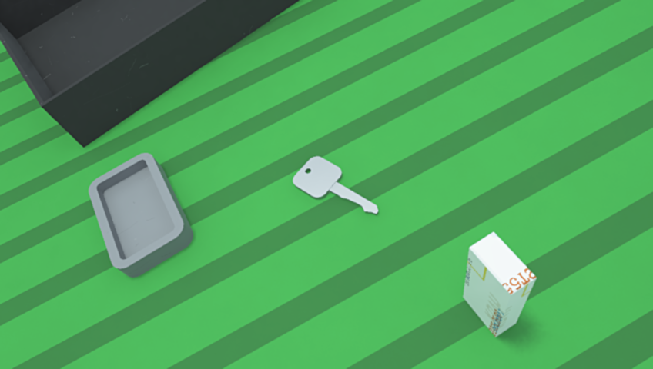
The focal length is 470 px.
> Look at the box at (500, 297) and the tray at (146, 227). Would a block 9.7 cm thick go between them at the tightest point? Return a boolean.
True
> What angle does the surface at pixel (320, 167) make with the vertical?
90°.
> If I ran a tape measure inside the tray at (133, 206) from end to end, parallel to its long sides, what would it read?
6.6 cm.
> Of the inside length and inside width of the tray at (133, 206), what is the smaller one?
3.6 cm.
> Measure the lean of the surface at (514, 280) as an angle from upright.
90°.
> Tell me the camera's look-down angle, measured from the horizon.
55°.
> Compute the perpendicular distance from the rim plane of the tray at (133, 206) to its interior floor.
0.8 cm.
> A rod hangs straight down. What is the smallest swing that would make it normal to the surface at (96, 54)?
0°.
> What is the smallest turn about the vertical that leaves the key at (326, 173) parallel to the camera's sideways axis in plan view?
40°.
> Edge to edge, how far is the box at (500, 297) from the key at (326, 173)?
6.5 cm.
